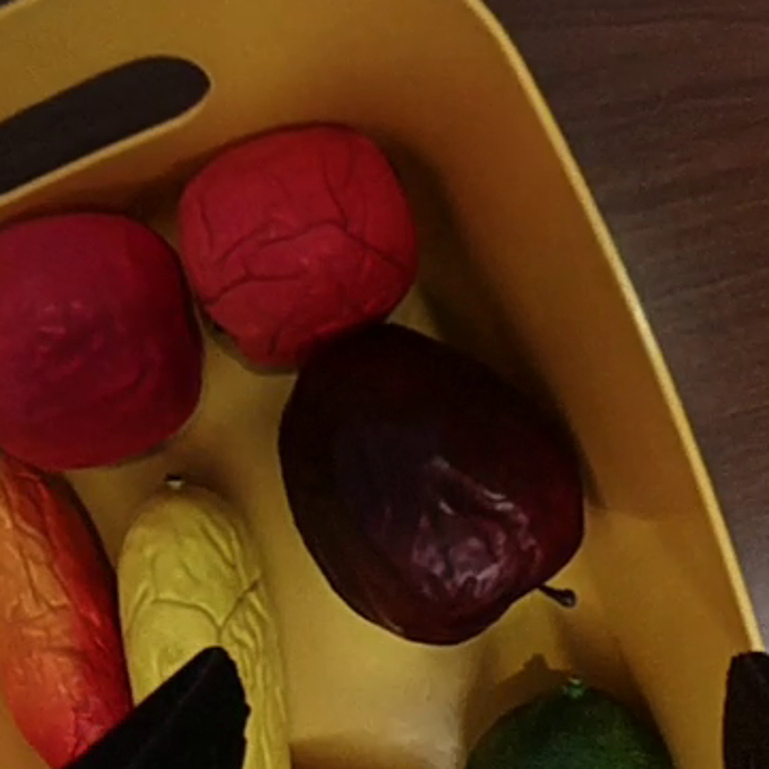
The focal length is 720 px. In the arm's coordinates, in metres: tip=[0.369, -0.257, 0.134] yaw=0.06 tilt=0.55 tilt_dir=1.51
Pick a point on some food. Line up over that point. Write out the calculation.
Food: pixel (431, 482)
Where the gripper would land: (460, 580)
Offset right in the image ≈ -0.007 m
Offset up in the image ≈ 0.023 m
Image right, in the arm's axes = (cos(yaw), sin(yaw)) = (cos(0.06), sin(0.06)) = (0.998, 0.060)
Image up, in the arm's axes = (-sin(yaw), cos(yaw)) = (-0.060, 0.998)
Move = offset right × image right + offset up × image up = -0.007 × (0.998, 0.060) + 0.023 × (-0.060, 0.998) = (-0.008, 0.023) m
New position = tip + move = (0.369, -0.257) + (-0.008, 0.023) = (0.361, -0.234) m
Distance to move = √((-0.008)² + 0.023²) = 0.024 m
Lined up to begin with (within 0.02 m)? 0.024 ≥ 0.02, so no
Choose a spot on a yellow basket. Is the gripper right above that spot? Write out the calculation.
Yellow basket: pixel (309, 20)
Where the gripper would land: (460, 580)
Offset right in the image ≈ -0.037 m
Offset up in the image ≈ 0.127 m
Image right, in the arm's axes = (cos(yaw), sin(yaw)) = (cos(0.06), sin(0.06)) = (0.998, 0.060)
Image up, in the arm's axes = (-sin(yaw), cos(yaw)) = (-0.060, 0.998)
Move = offset right × image right + offset up × image up = -0.037 × (0.998, 0.060) + 0.127 × (-0.060, 0.998) = (-0.045, 0.125) m
New position = tip + move = (0.369, -0.257) + (-0.045, 0.125) = (0.324, -0.132) m
Distance to move = √((-0.045)² + 0.125²) = 0.133 m
Lined up (within 0.02 m)? 0.133 ≥ 0.02, so no
